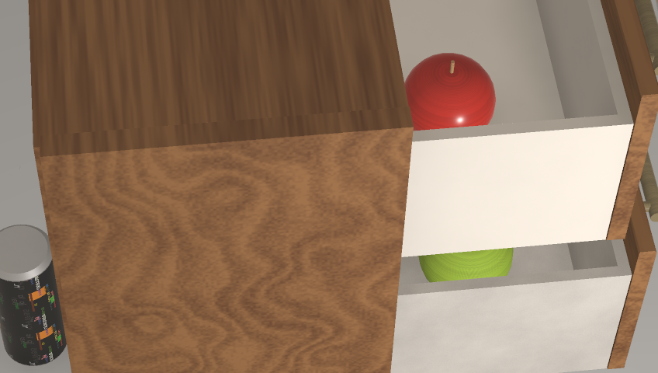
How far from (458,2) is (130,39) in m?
0.319

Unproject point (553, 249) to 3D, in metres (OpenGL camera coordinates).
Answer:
(0.168, -0.047, -1.413)

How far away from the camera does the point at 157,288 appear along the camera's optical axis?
3.813ft

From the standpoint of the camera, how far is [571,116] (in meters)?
1.255

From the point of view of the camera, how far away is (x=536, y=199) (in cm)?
117.6

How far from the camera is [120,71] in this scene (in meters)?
1.082

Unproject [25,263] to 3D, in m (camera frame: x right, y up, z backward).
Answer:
(-0.233, -0.059, -1.454)

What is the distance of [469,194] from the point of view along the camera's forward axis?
1163 millimetres

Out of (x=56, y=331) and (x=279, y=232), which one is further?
(x=56, y=331)

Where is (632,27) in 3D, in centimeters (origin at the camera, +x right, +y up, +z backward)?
(18.1, 9.5, -113.2)

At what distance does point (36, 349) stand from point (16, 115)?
0.269 m

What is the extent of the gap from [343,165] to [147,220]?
12.0 cm

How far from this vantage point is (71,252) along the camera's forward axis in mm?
1121

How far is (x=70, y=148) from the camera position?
1048 mm

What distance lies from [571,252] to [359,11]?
0.367 meters

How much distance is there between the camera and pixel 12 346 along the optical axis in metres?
1.534

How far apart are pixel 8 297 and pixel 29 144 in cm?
25.3

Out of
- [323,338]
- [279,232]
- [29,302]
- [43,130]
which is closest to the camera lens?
[43,130]

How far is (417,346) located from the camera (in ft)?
4.267

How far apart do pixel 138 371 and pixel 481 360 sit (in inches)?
9.75

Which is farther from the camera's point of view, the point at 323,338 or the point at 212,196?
the point at 323,338

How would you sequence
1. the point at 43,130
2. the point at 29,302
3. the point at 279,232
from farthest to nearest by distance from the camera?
the point at 29,302
the point at 279,232
the point at 43,130

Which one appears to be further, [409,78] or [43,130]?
[409,78]
